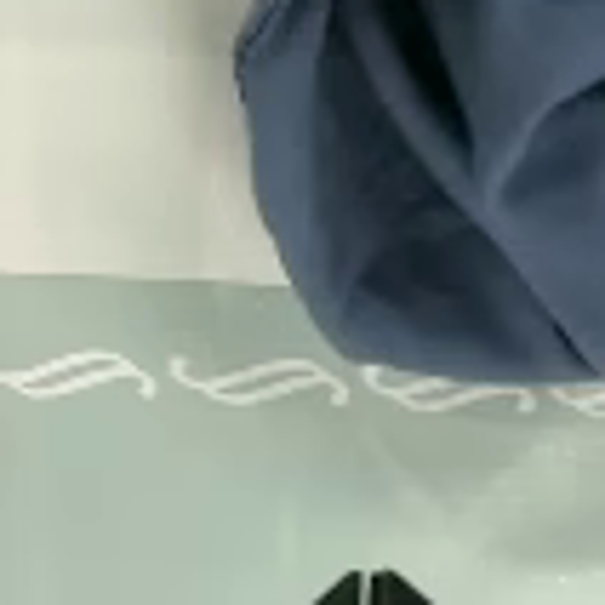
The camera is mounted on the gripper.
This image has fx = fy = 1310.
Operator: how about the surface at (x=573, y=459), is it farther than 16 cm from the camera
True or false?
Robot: true
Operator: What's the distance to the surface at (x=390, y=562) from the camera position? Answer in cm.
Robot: around 27.4 cm
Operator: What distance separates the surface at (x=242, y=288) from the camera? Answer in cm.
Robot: around 25.1 cm
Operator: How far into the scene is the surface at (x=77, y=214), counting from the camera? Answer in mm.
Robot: around 245 mm
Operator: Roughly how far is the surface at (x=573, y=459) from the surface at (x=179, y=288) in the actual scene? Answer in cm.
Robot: around 8.9 cm
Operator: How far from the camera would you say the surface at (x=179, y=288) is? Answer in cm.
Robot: around 25.0 cm
